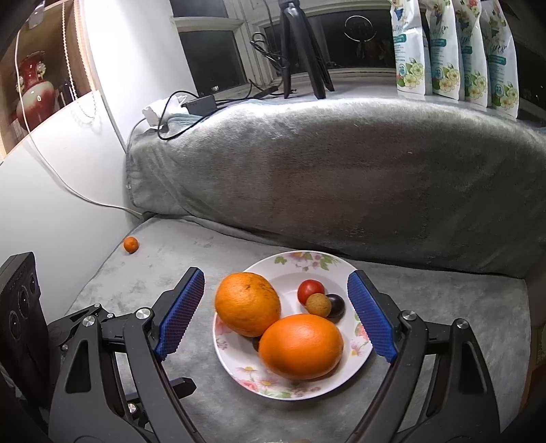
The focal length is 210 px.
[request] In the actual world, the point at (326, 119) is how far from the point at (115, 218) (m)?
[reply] approximately 0.541 metres
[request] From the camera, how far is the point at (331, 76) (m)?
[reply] approximately 0.760 metres
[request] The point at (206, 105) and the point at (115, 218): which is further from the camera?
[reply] the point at (115, 218)
